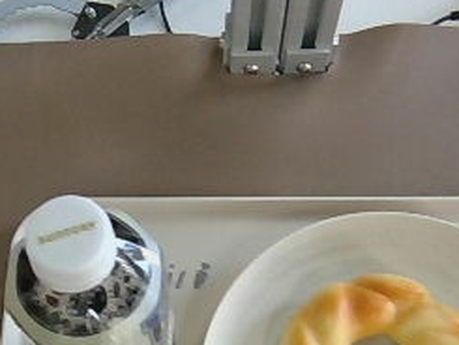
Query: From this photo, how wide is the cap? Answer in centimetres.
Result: About 3.4 centimetres
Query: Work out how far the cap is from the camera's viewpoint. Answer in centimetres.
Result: About 33.3 centimetres
